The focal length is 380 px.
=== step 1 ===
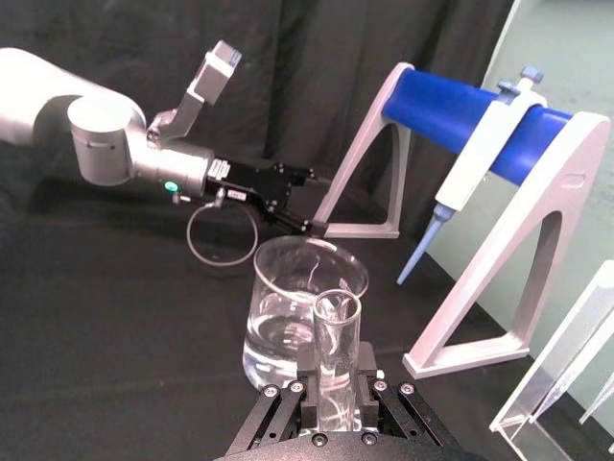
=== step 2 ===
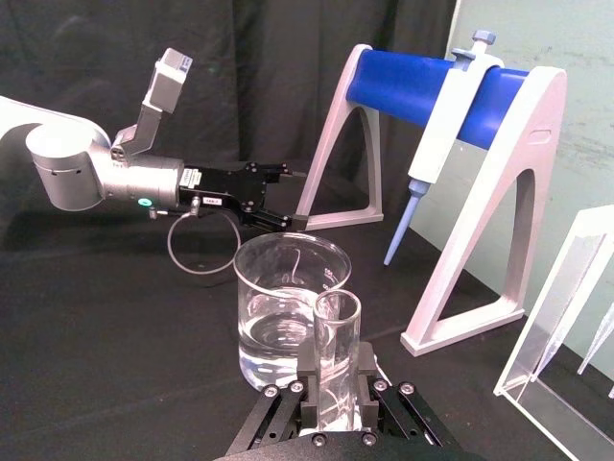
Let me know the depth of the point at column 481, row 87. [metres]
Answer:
0.341
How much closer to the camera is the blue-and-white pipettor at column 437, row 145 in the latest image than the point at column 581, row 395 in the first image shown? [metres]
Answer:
0.346
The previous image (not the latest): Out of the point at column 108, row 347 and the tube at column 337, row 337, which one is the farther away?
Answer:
point at column 108, row 347
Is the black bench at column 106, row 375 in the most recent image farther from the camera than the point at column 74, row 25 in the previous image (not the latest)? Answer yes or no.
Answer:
No.
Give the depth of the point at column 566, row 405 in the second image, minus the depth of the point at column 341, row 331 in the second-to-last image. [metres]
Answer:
0.217
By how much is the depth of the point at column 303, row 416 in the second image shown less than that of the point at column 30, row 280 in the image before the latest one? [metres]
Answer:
0.266
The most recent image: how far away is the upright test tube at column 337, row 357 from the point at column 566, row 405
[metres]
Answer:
0.332
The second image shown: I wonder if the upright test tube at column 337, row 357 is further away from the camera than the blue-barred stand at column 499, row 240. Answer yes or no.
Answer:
No.
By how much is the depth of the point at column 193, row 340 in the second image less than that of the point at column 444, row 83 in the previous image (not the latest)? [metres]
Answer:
0.059
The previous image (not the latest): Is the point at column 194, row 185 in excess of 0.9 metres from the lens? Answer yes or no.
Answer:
No.
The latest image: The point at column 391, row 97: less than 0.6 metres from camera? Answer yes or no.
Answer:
Yes.
